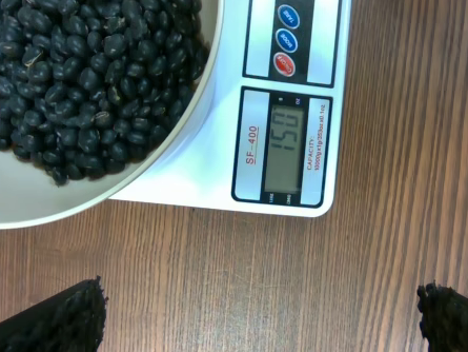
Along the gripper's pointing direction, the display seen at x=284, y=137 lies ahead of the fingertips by 12 centimetres.
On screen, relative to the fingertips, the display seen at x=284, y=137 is higher.
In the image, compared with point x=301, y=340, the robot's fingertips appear higher.
